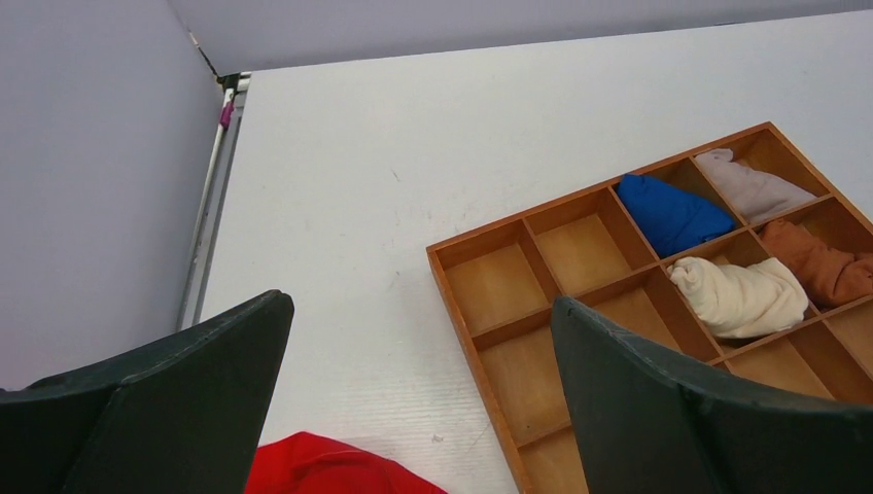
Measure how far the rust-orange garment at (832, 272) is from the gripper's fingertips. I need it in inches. roughly 14.9 inches
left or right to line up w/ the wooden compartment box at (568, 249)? Hmm, right.
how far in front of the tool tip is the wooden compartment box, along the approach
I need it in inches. 7.5 inches in the pointing direction.
